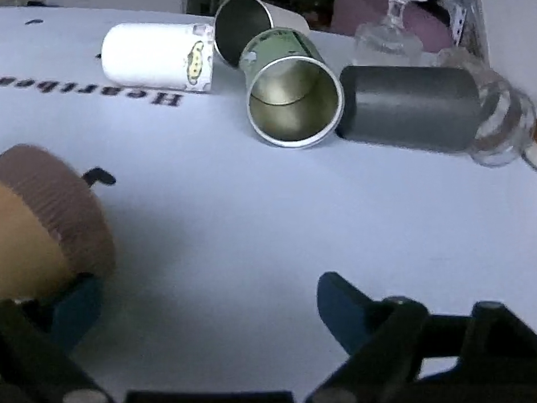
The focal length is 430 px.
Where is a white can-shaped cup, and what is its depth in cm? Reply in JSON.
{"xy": [155, 57], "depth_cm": 35.4}
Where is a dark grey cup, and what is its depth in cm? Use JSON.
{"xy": [410, 109], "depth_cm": 30.0}
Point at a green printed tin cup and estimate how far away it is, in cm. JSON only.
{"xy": [289, 91], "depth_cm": 31.2}
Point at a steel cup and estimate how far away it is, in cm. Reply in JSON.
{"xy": [244, 25], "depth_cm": 42.1}
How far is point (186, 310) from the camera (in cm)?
18.5
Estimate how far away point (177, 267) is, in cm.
20.7
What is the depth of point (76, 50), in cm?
46.9
